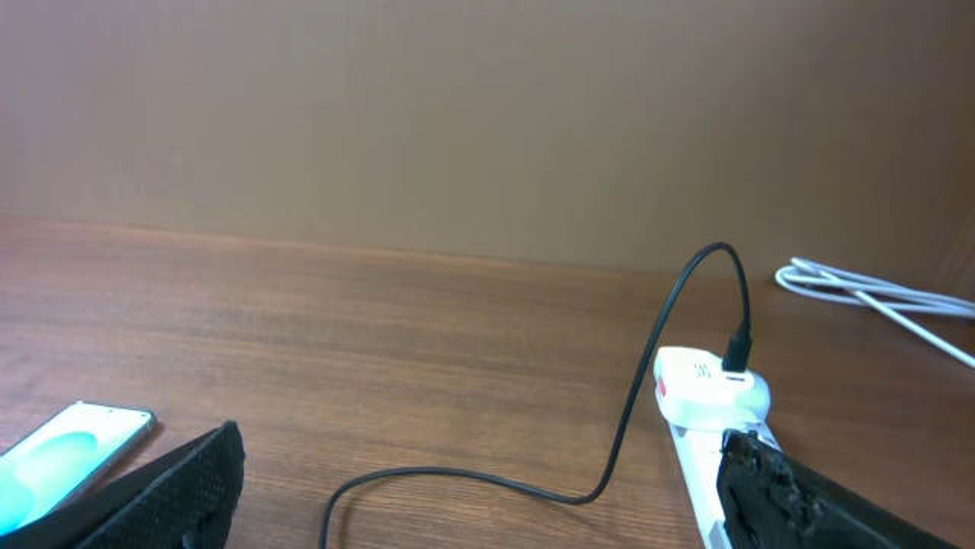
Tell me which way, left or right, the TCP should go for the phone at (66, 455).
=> To center on the phone at (66, 455), the arm must translate left.
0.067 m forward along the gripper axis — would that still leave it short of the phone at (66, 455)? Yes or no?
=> Yes.
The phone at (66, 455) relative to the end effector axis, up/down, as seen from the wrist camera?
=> The end-effector-frame vertical offset from the gripper line to the phone at (66, 455) comes out to 0.164 m down.
